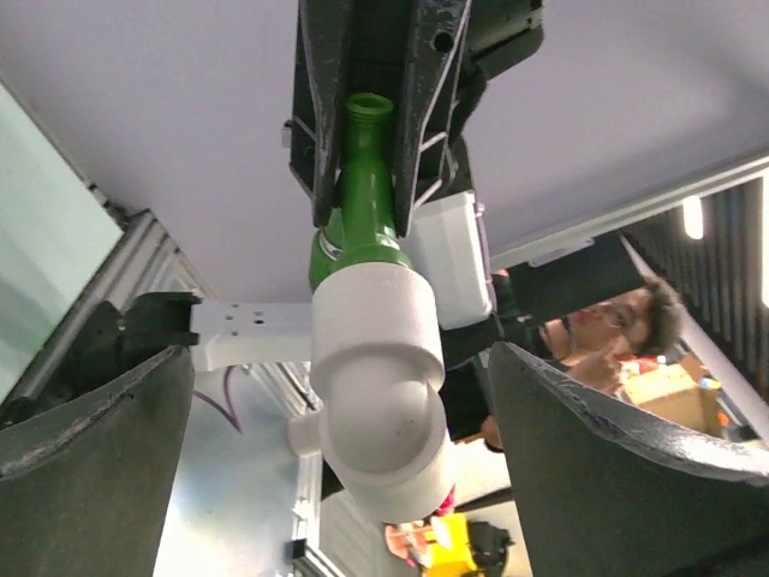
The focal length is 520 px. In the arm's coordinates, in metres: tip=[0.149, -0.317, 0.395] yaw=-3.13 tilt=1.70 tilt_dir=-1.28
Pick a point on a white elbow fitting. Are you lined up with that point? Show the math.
White elbow fitting: at (377, 361)
Spot straight below the gripper: (338, 351)
Error right in the image ≈ -0.002 m
Error up in the image ≈ -0.014 m
Image right, in the arm's axes = (cos(yaw), sin(yaw)) = (cos(-3.13), sin(-3.13)) = (-1.000, -0.012)
Image up, in the arm's axes = (-sin(yaw), cos(yaw)) = (0.012, -1.000)
Move = error right × image right + error up × image up = -0.002 × (-1.000, -0.012) + (-0.014) × (0.012, -1.000) = (0.002, 0.014) m
New position = tip + move = (0.149, -0.317) + (0.002, 0.014) = (0.151, -0.303) m
Distance to move = √(0.002² + 0.014²) = 0.014 m
Lined up (within 0.02 m)? 0.014 < 0.02, so yes
